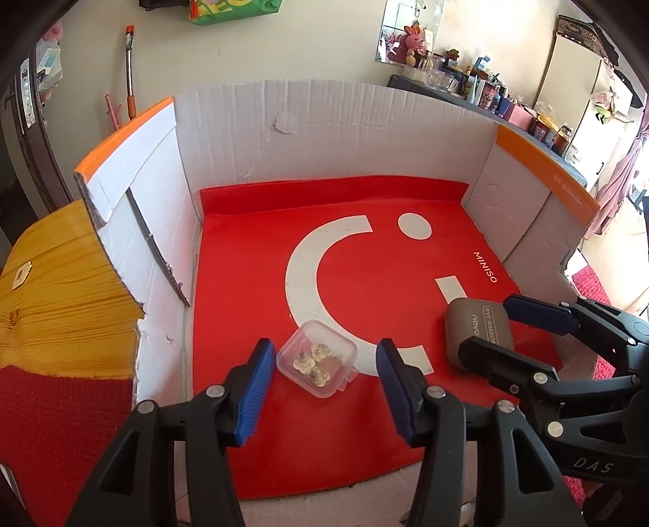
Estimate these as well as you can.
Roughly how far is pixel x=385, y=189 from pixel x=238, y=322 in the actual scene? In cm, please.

Around 17 cm, point to point.

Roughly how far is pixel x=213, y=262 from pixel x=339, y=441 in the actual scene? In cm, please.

Around 14 cm, point to point.

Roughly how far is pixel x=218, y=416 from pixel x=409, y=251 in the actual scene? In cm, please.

Around 17 cm, point to point.

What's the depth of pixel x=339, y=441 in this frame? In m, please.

Depth: 0.10 m.

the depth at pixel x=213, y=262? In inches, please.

Somewhere near 6 in.

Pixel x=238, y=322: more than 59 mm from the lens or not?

yes

